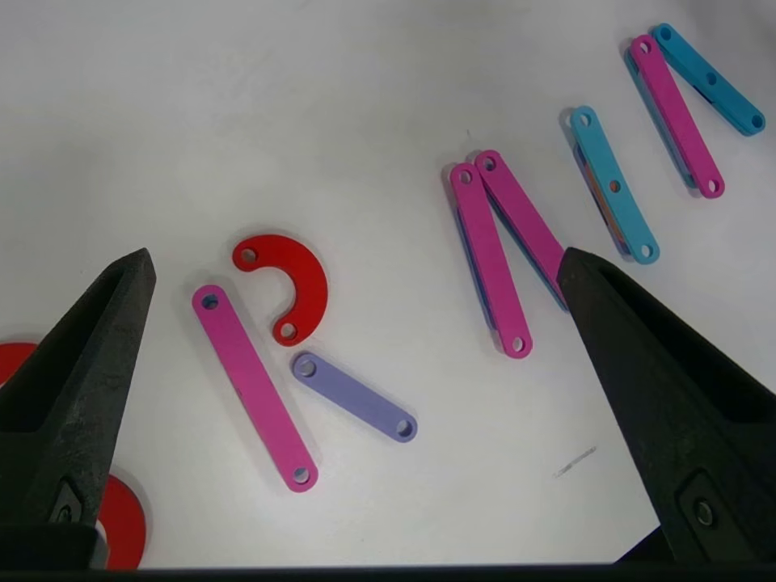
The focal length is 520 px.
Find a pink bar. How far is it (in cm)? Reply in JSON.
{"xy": [215, 312], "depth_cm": 29.4}
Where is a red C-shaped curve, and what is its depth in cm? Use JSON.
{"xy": [276, 251], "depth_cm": 31.0}
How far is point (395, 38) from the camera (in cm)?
34.3
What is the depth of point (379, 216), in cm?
33.1
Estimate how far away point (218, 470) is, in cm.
29.9
